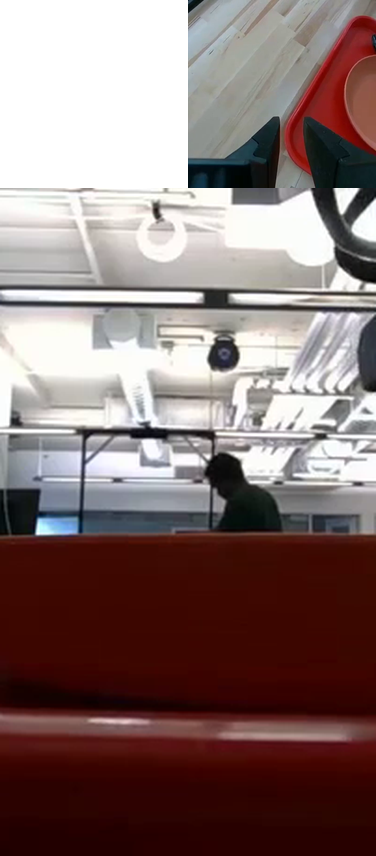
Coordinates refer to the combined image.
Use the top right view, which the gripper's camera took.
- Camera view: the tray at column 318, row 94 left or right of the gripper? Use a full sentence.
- The lateral correction needed for the tray at column 318, row 94 is to the right.
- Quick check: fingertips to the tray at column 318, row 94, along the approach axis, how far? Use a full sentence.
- In the gripper's forward direction, the gap from the tips to the tray at column 318, row 94 measures 27.9 cm.
